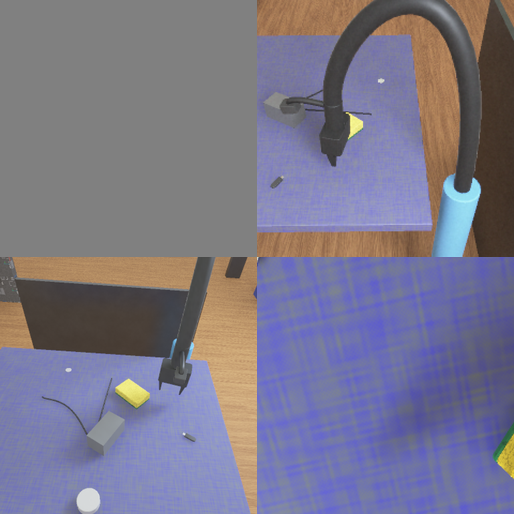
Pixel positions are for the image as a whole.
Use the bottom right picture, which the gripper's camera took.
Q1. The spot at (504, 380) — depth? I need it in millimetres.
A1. 192 millimetres or so.

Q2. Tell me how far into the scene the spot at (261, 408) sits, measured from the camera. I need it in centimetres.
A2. Approximately 18.6 centimetres.

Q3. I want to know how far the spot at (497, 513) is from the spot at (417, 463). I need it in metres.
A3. Looks like 0.060 metres.

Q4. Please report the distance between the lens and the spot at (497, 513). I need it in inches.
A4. 8.0 inches or so.

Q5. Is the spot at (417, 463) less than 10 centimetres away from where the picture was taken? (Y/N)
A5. N

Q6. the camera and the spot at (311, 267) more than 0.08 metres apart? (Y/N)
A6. Y

